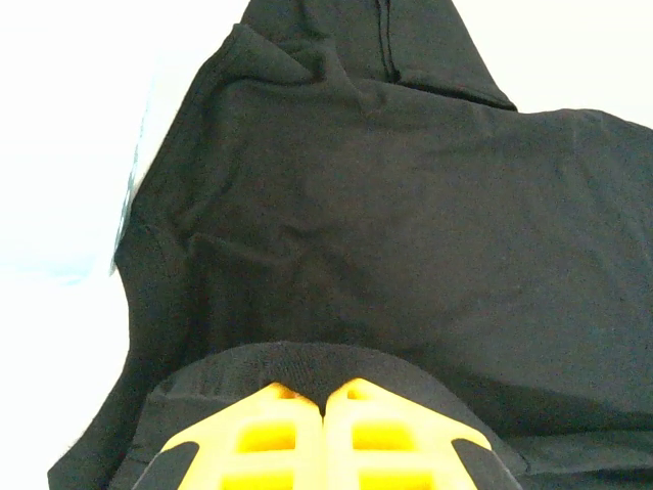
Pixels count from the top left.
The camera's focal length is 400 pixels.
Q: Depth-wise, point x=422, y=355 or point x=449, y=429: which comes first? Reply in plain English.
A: Point x=449, y=429, I think.
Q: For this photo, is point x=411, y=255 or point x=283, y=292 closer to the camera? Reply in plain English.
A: point x=283, y=292
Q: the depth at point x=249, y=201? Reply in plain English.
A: Approximately 25.4 cm.
